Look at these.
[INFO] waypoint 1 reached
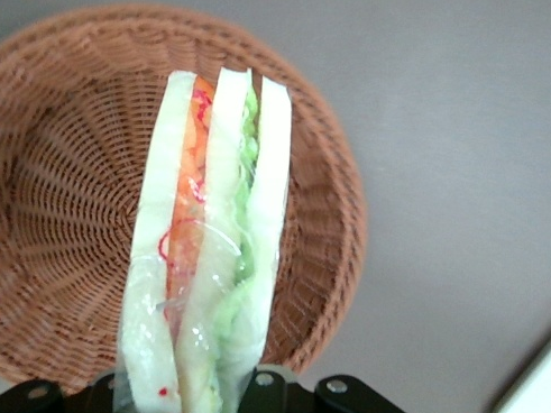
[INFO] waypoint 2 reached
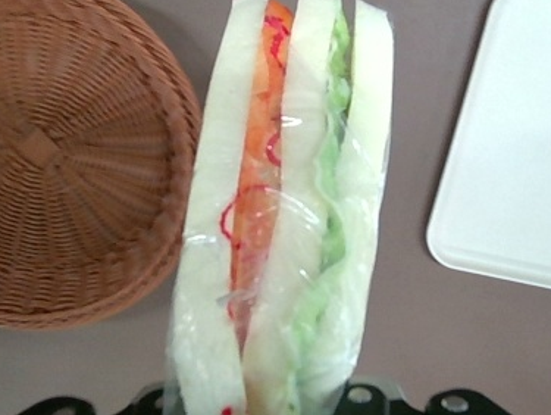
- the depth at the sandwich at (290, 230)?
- 12.1 centimeters
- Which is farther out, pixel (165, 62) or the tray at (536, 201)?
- the tray at (536, 201)
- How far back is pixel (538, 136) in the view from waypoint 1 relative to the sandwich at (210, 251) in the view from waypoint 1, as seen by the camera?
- 22.1 centimeters
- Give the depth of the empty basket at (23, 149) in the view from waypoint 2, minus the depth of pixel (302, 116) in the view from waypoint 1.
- 23.9 centimeters
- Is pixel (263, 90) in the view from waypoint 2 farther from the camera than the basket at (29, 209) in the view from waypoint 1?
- no
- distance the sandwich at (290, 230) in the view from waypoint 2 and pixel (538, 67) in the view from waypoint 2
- 43.4 centimeters
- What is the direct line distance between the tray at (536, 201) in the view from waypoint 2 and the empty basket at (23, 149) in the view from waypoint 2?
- 45.6 centimeters
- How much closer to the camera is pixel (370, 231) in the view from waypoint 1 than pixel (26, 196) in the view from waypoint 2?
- 16.7 centimeters
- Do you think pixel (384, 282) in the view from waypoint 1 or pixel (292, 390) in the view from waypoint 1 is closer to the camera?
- pixel (292, 390) in the view from waypoint 1
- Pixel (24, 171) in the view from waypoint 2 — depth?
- 51.2 centimeters
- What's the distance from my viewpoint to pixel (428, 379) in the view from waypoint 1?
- 39.1 centimeters
